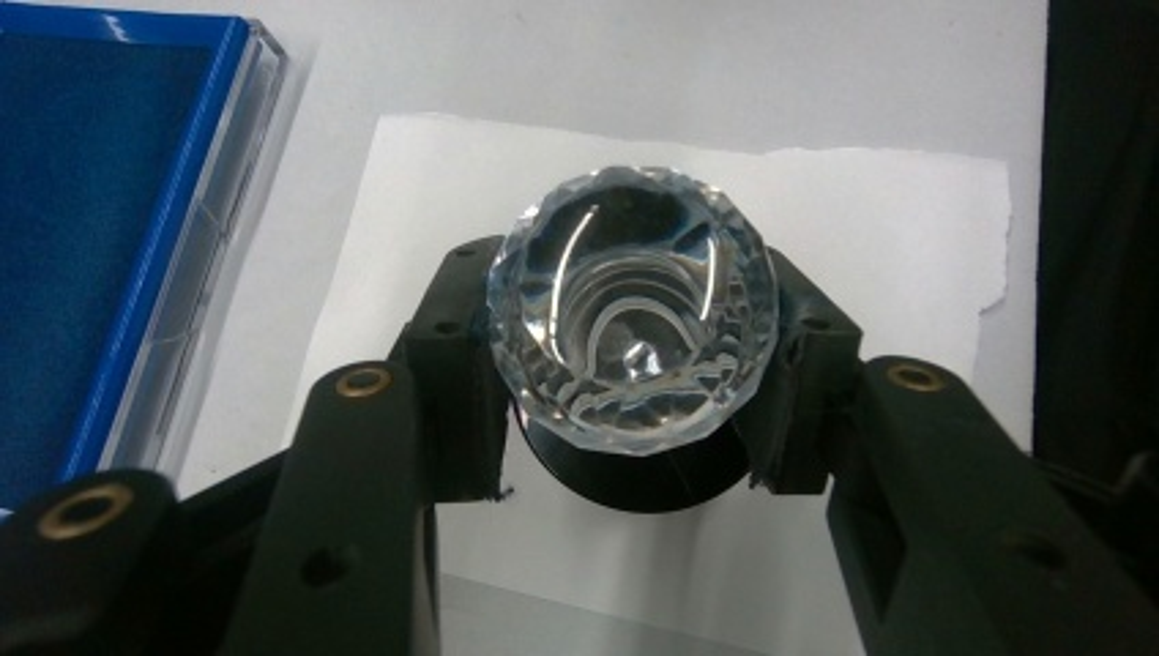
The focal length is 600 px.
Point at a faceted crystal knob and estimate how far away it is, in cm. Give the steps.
Pixel: (641, 217)
Edges: (495, 356), (770, 264)
Size in the image = sqrt((770 - 495)^2 + (356 - 264)^2) = 290 px
Physical size: about 4.5 cm
Distance = focal length * physical size / size in the image = 600 * 4.5 / 290 = 9.3 cm
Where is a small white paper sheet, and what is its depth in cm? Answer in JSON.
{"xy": [887, 220], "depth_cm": 12.8}
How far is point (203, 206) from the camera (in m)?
0.143
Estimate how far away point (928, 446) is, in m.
0.065
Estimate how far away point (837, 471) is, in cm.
8.3
